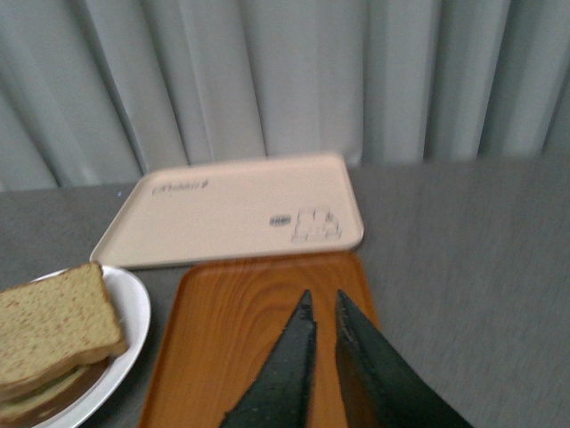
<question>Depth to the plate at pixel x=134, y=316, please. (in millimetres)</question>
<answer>About 369 millimetres</answer>
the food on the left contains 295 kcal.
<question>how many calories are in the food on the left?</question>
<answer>it has 295 kcal.</answer>
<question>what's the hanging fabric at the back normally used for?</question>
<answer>it's normally used to block light or give some privacy.</answer>
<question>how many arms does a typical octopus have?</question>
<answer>eight arms</answer>
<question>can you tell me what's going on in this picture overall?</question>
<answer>a dark gripper is reaching in over a grey surface that has a brown tray or board and a cream-coloured one with a small drawing on it. on the left there's a white plate with what looks like a sandwich, partly cut off by the edge of the photo. pale curtains hang across the back.</answer>
